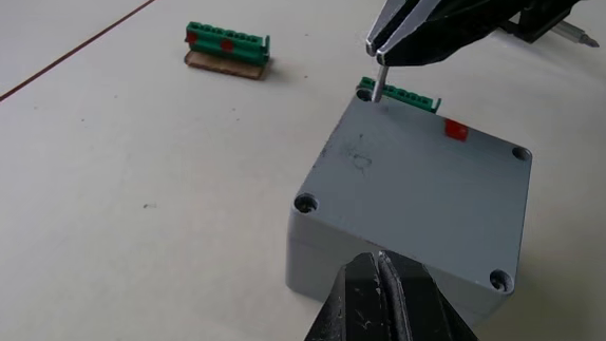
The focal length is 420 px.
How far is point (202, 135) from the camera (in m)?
0.217
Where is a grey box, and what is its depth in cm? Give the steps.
Pixel: (416, 191)
Endpoints: (299, 189), (521, 227)
Span in pixels = √((521 − 299)² + (227 − 189)²) = 225 px
Actual span ≈ 7.5 cm
Depth = focal length × actual span / span in pixels = 420 × 7.5 / 225 = 14.0 cm
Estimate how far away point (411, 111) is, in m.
0.168
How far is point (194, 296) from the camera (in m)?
0.169
